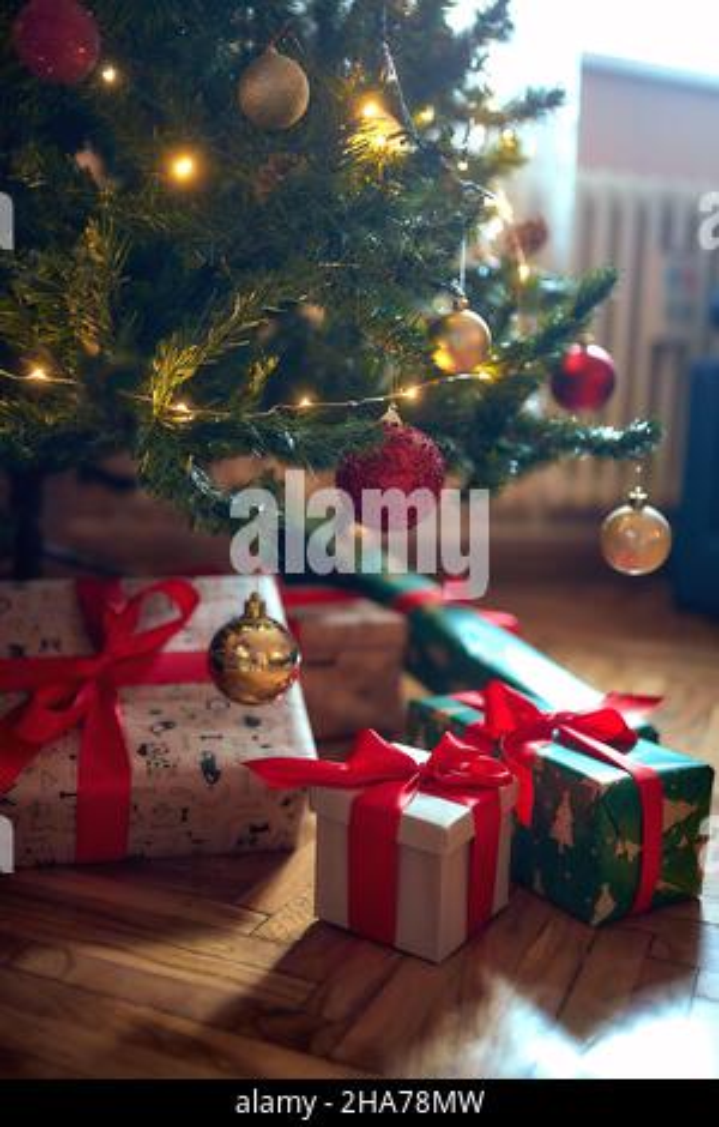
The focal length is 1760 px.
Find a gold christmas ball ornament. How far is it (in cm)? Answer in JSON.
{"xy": [252, 658], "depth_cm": 126.0}
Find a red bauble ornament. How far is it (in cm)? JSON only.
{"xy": [394, 473], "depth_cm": 125.5}
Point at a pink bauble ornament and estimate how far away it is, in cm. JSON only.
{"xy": [583, 380], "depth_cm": 148.3}
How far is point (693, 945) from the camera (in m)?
1.204
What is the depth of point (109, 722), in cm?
129.7
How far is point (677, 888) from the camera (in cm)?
125.1
